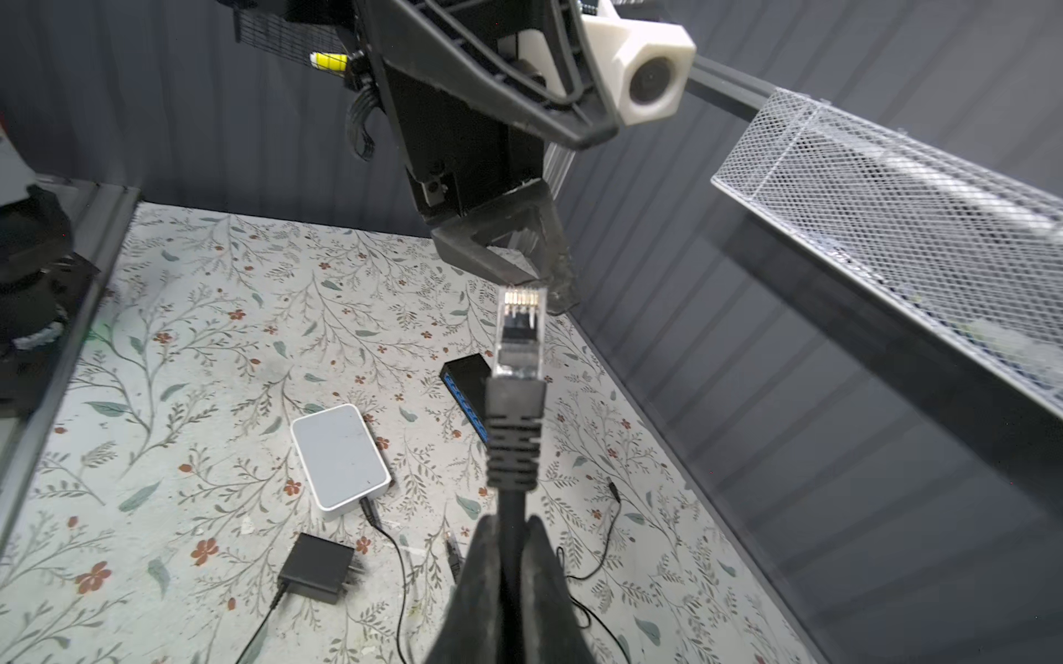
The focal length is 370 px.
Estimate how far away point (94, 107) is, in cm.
51.4
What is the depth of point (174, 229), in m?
0.553
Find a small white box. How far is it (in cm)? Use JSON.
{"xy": [349, 473], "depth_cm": 37.6}
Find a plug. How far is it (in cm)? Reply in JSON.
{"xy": [315, 568], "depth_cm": 30.7}
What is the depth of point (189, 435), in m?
0.365
